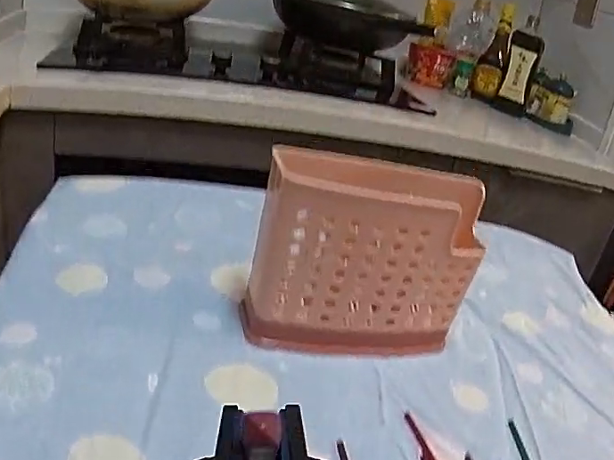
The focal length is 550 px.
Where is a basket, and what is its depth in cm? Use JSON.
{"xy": [365, 252], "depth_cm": 39.7}
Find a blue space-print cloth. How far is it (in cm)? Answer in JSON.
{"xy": [103, 360], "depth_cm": 38.9}
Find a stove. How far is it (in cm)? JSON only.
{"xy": [306, 68], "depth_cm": 108.5}
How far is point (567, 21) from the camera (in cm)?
124.4
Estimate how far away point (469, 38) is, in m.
1.319
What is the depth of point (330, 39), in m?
1.047
